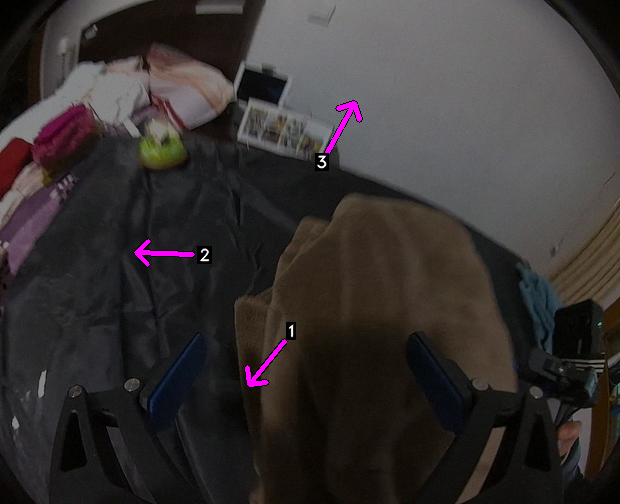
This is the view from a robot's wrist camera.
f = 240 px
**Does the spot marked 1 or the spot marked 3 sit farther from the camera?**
spot marked 3

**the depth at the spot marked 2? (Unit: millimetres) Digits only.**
188

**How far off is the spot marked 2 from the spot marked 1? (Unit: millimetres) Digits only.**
161

